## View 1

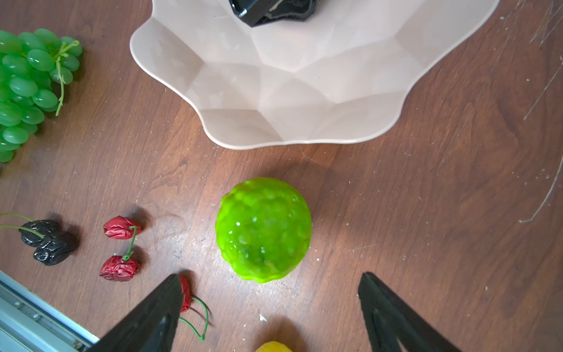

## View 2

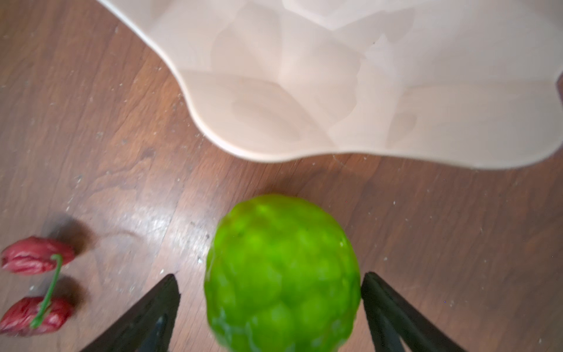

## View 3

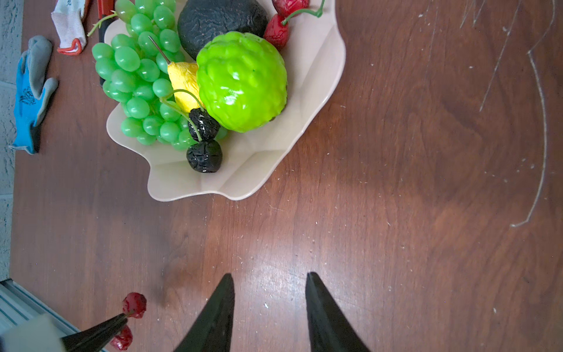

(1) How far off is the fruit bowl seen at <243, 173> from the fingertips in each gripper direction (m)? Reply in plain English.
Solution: 0.021 metres left, 0.011 metres up and 0.087 metres forward, relative to the hand.
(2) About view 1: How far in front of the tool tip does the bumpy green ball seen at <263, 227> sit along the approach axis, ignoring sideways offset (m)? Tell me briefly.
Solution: The bumpy green ball seen at <263, 227>: 0.037 metres.
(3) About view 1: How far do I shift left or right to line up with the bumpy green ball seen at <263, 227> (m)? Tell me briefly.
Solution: Approximately 0.003 metres left.
